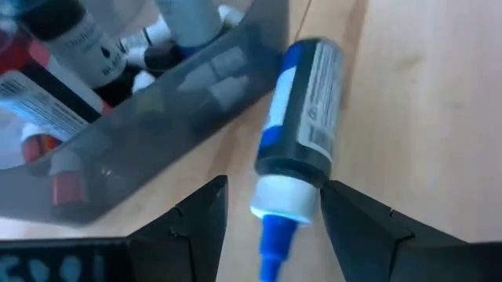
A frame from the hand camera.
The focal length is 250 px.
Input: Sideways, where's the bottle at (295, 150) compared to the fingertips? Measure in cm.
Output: 0.7 cm right
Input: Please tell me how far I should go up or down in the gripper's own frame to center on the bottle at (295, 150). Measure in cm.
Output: 1.7 cm up
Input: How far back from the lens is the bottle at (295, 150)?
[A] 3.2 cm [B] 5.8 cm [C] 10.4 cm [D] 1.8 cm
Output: C
